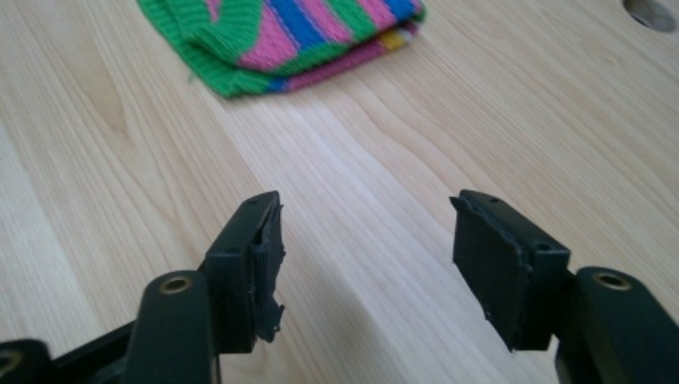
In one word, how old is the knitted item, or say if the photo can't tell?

Unknown

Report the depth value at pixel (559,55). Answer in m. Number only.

0.243

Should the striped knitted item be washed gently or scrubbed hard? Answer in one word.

Gently

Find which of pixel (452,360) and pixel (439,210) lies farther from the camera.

pixel (439,210)

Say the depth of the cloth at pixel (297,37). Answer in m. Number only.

0.181

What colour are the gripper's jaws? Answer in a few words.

They are black.

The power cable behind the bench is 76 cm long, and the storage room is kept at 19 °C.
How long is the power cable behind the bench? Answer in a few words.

76 cm long

